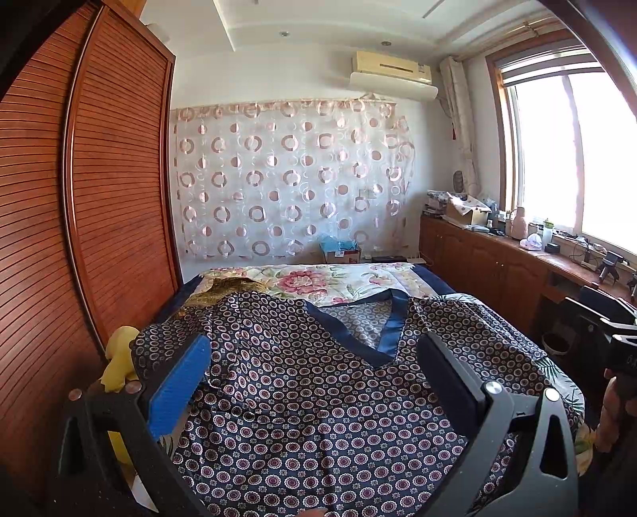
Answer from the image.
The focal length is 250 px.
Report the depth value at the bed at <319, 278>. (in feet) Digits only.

4.6

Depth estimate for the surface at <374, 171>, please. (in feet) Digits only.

6.7

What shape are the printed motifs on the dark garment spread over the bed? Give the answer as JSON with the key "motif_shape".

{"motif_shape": "round"}

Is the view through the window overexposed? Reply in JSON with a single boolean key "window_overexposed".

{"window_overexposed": true}

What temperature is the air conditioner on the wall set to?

I can't tell the air conditioner's set temperature from this photo.

